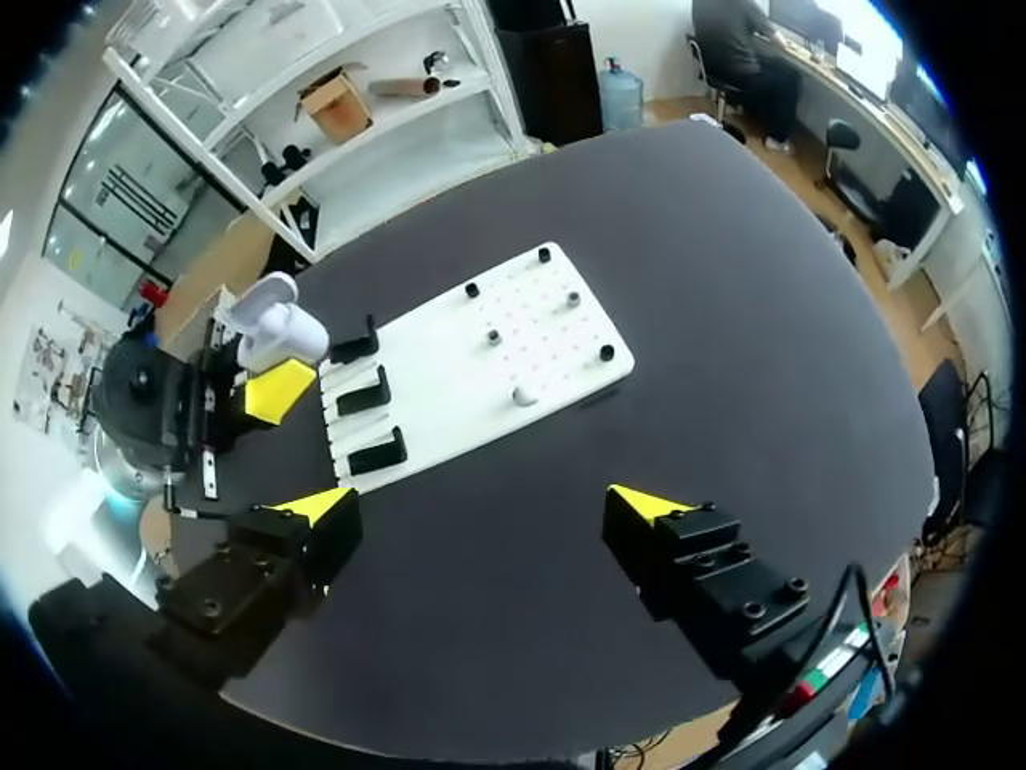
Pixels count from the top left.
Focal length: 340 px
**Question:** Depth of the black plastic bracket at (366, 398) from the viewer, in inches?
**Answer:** 11.8

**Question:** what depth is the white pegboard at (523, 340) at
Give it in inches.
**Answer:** 12.0

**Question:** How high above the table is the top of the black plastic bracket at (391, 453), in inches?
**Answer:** 1.2

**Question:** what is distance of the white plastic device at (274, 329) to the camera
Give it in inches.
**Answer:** 5.5

